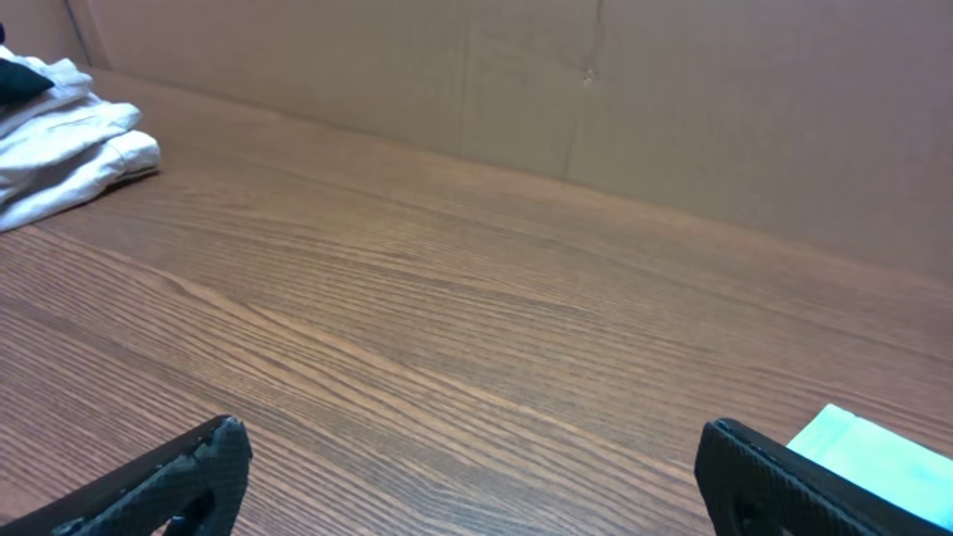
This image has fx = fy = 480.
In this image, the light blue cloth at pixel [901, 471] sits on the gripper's right.
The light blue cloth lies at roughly twelve inches from the camera.
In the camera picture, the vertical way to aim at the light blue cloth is down.
